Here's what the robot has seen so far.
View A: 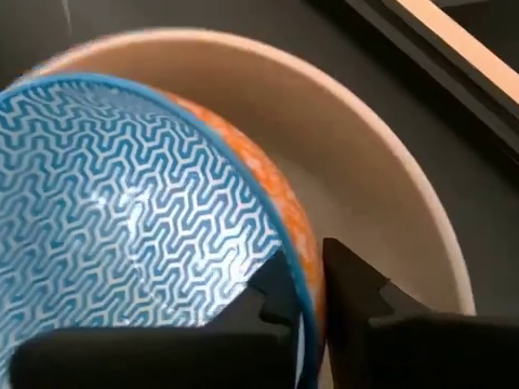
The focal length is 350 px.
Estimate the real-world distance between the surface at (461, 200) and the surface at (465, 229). 16 mm
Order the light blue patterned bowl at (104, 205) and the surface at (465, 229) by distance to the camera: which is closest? the light blue patterned bowl at (104, 205)
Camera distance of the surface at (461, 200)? 189 mm
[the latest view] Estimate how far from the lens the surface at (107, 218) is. 122 mm
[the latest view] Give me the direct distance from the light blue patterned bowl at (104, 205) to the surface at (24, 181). 25 mm
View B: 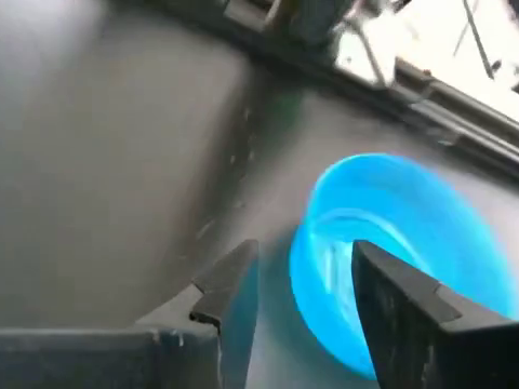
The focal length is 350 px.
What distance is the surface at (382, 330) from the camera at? 80 mm
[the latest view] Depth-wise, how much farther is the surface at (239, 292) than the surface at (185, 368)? 29 mm
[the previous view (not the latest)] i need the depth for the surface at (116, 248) 122 mm
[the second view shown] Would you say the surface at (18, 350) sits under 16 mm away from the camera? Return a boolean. false
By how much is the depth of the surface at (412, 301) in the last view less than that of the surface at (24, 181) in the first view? 48 mm
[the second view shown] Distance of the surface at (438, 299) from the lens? 66 mm
